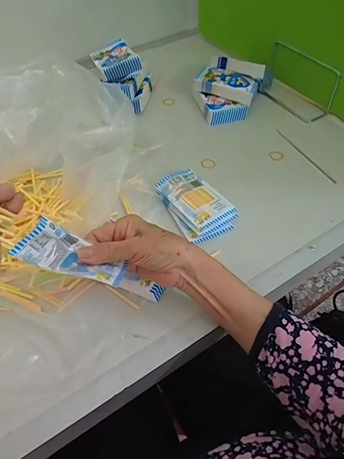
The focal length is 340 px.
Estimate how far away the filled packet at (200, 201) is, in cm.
47.6
